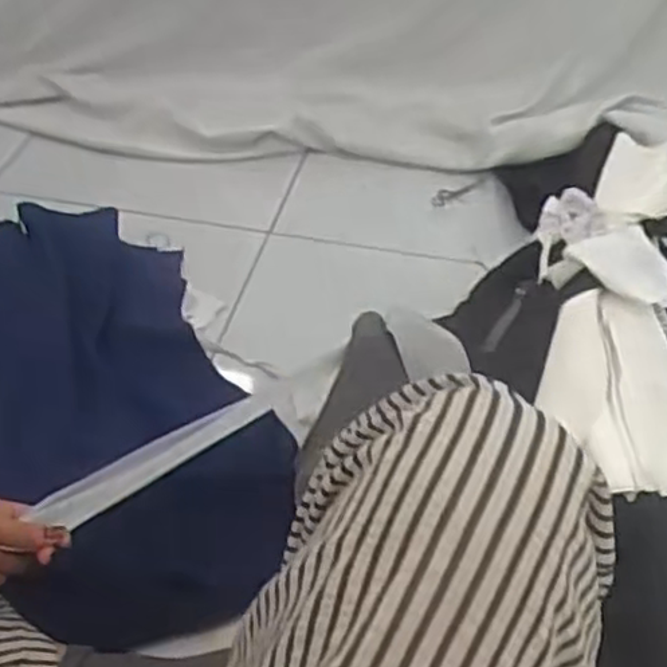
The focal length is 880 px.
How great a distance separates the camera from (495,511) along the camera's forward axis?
339 millimetres

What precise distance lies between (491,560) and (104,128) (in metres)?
1.004

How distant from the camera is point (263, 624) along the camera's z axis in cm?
40.3

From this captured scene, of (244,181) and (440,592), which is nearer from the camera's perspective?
(440,592)

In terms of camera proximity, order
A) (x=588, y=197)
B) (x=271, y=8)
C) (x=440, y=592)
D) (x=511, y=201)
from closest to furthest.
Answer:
(x=440, y=592), (x=588, y=197), (x=511, y=201), (x=271, y=8)

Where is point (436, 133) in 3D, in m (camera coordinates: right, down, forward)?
(0.139, -0.269, 1.197)

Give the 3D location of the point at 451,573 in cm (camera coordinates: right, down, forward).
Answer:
(4.5, 9.1, 33.3)

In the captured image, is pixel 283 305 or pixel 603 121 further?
pixel 603 121

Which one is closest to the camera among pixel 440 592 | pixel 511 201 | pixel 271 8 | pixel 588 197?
pixel 440 592

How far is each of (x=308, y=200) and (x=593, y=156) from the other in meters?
0.382

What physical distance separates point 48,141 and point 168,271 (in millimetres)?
315

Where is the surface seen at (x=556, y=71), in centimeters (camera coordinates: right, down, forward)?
(31.8, -37.3, 127.3)

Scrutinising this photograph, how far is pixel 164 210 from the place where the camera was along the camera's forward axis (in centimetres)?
112.6

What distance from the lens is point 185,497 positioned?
2.393 ft

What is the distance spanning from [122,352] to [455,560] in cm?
62.2

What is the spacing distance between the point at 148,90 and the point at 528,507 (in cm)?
101.8

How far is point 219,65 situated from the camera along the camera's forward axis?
1.289 meters

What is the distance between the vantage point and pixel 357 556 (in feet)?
1.150

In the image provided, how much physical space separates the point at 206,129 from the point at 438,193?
32.8 cm

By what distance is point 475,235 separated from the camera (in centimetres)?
107.9

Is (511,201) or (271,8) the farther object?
(271,8)

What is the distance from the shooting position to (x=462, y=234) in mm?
1087

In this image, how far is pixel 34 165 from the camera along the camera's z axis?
1.170 metres
